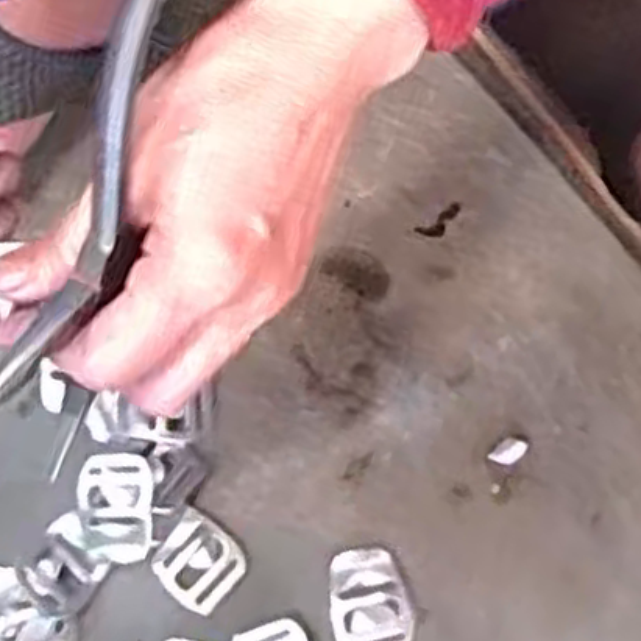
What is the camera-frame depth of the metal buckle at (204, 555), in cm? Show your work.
Opposite edges: (227, 531), (171, 599)
True size across the line of sight ≈ 3.4 cm
Apparent size = √((227 - 171)² + (599 - 531)²) = 88 px
Focal length ≈ 1050 px
Distance from the camera = focal length · true size / apparent size = 1050 · 3.4 / 88 = 40.6 cm
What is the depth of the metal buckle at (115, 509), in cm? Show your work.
Opposite edges: (116, 452), (116, 565)
True size across the line of sight ≈ 4.3 cm
Apparent size = 565 - 452 = 113 px
Distance from the camera = focal length · true size / apparent size = 1050 · 4.3 / 113 = 40.0 cm
